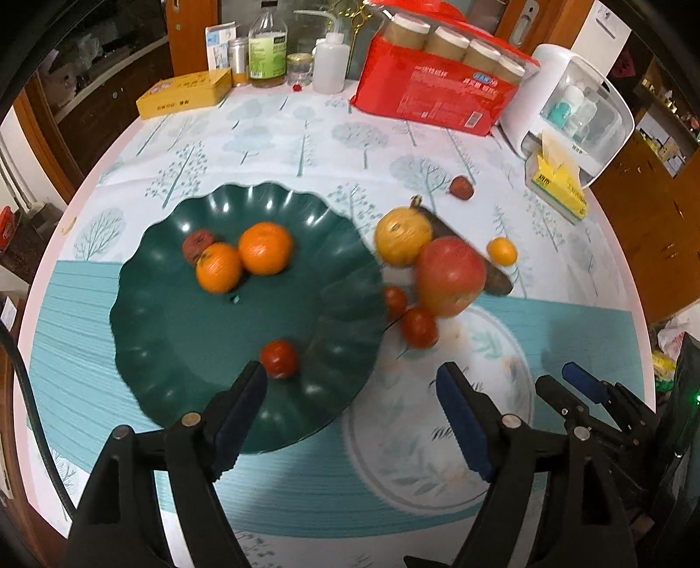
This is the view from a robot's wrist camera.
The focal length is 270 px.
Seen from the camera, the spot at pixel (369, 355) lies at a depth of 19.6 cm.
Comparing the spot at pixel (463, 218) with the spot at pixel (330, 225), the nearer to the camera is the spot at pixel (330, 225).
Looking at the spot at pixel (153, 196) and the spot at pixel (367, 389), the one further back is the spot at pixel (153, 196).
By my estimate, the spot at pixel (396, 237) is 22.3 cm from the camera.
From the lens, the spot at pixel (180, 236) is about 22.0 cm away.
The spot at pixel (367, 389) and the spot at pixel (463, 218) sit about 23.8 cm from each other.
